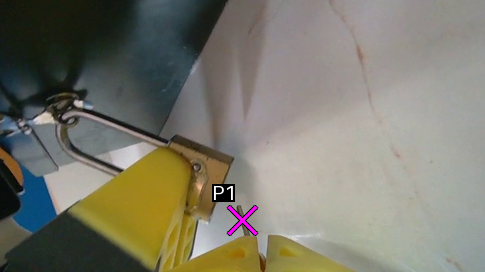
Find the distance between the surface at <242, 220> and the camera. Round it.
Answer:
Close to 15 cm.
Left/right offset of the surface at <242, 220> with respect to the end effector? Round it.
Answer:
1 cm to the left, more or less.
